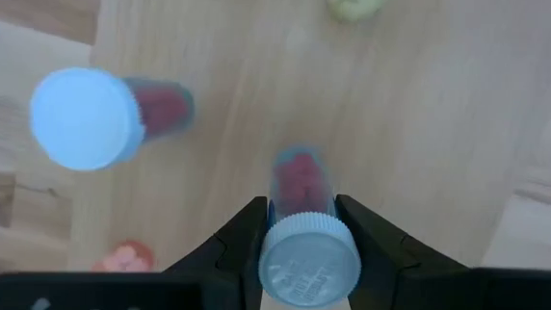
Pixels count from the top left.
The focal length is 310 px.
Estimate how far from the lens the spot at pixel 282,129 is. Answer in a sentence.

The photo places the spot at pixel 282,129 at a depth of 14.3 cm.

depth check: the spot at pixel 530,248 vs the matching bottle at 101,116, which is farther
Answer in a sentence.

Depth comparison of the spot at pixel 530,248 and the matching bottle at 101,116: the farther is the spot at pixel 530,248.

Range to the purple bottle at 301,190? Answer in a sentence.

The purple bottle at 301,190 is at a depth of 10.0 cm.

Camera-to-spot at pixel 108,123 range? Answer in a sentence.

The distance between the lens and the spot at pixel 108,123 is 8.0 cm.

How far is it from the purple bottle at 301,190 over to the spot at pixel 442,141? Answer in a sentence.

Measured in 3D, the distance from the purple bottle at 301,190 to the spot at pixel 442,141 is 8.0 cm.

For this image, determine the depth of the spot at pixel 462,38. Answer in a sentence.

From where the picture was taken, the spot at pixel 462,38 is about 13.1 cm away.

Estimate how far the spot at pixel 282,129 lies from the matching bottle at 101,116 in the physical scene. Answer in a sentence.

The distance separating the matching bottle at 101,116 and the spot at pixel 282,129 is roughly 8.0 cm.

